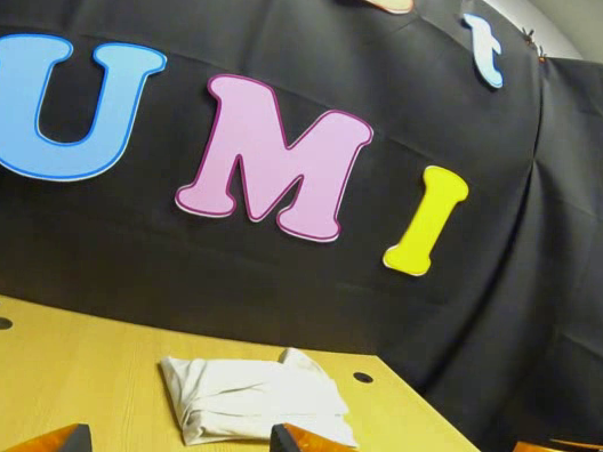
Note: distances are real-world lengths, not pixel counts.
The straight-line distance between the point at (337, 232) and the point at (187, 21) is 22.2 in.
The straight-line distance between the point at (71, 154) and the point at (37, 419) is 20.2 in.
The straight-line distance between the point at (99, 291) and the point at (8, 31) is 25.8 in.
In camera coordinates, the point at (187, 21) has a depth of 22.0 in.
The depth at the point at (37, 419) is 13.5 in.
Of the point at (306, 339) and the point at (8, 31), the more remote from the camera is the point at (306, 339).
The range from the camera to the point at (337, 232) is 31.1 in.
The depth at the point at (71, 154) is 21.5 in.
